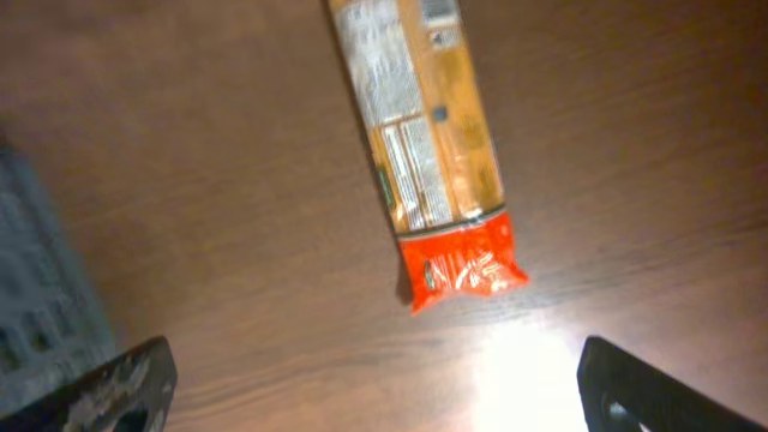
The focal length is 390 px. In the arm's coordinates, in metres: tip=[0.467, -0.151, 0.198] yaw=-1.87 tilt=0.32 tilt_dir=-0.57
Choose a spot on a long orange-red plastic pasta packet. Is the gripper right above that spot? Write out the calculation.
Long orange-red plastic pasta packet: pixel (419, 132)
Where the gripper would land: (358, 227)
Gap right in the picture ≈ 0.040 m
Gap up in the picture ≈ 0.070 m
Picture right, in the arm's axes = (cos(yaw), sin(yaw)) = (cos(-1.87), sin(-1.87)) = (-0.295, -0.956)
Picture up, in the arm's axes = (-sin(yaw), cos(yaw)) = (0.956, -0.295)
Move = gap right · picture right + gap up · picture up = 0.040 · (-0.295, -0.956) + 0.070 · (0.956, -0.295) = (0.055, -0.059) m
Goal = tip + move = (0.467, -0.151) + (0.055, -0.059) = (0.522, -0.210) m
Length of the move = √(0.055² + (-0.059)²) = 0.081 m
Lined up (within 0.02 m)? 0.081 ≥ 0.02, so no
